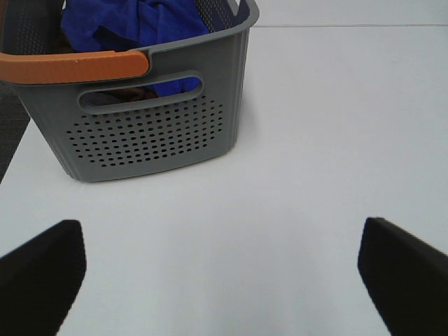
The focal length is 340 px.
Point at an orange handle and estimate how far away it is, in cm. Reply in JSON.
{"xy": [69, 67], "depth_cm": 29.1}
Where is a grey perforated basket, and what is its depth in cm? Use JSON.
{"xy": [148, 134], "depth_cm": 38.6}
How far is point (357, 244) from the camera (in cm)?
38.8
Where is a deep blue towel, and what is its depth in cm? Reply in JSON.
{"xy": [140, 22], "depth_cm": 54.6}
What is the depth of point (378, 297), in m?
0.111
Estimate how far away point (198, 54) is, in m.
0.320
